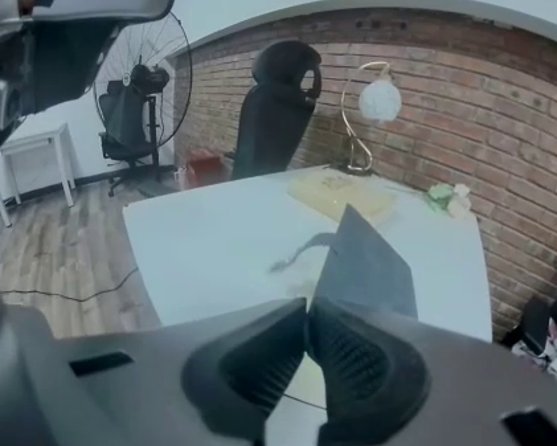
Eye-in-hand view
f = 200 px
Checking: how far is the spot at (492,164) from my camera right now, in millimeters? About 425 mm.
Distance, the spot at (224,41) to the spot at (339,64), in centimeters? About 110.3 cm.
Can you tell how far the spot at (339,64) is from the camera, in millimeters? About 702 mm.
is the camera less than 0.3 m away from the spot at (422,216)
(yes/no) No.
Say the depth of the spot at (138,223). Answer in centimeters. About 33.7 cm.
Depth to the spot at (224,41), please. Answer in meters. About 1.190 m.
